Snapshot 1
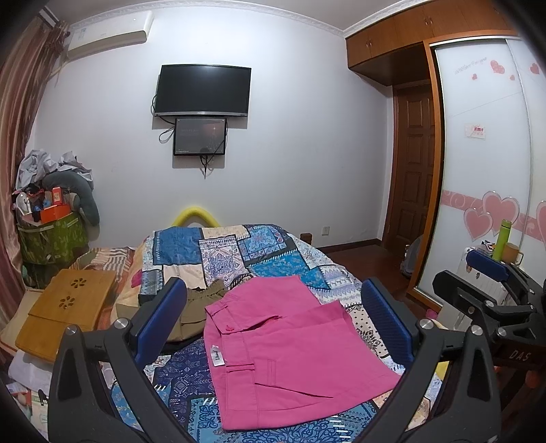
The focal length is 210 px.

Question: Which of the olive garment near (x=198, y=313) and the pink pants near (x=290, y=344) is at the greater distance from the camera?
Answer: The olive garment.

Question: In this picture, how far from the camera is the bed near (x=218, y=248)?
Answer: Approx. 87.9cm.

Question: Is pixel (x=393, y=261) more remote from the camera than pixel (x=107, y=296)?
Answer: Yes.

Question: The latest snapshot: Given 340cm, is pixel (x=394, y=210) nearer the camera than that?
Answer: Yes.

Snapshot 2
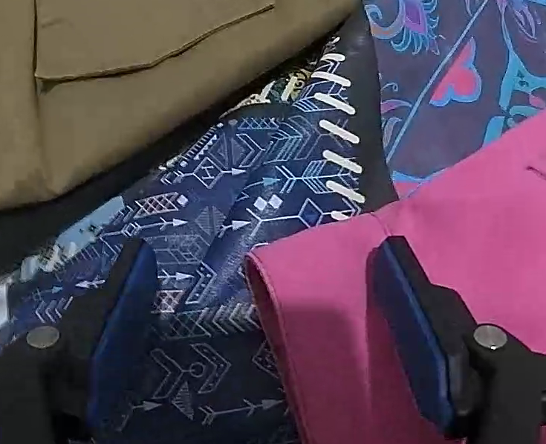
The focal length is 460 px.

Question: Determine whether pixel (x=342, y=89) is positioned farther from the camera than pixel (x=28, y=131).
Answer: No.

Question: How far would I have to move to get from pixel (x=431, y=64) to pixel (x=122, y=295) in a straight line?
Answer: Approx. 14.5cm.

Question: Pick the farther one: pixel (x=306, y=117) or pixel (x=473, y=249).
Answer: Pixel (x=306, y=117).

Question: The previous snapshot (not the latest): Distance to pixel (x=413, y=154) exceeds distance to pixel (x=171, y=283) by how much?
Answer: Approx. 175.6cm.

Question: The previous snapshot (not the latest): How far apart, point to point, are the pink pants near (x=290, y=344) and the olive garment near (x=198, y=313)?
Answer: Approx. 28.4cm.

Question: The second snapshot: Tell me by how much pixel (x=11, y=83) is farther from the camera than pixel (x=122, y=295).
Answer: Approx. 9.4cm.

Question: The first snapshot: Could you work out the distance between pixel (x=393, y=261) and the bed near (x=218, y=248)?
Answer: Approx. 197.9cm.

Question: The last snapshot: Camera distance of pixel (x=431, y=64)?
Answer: Approx. 16.9cm.

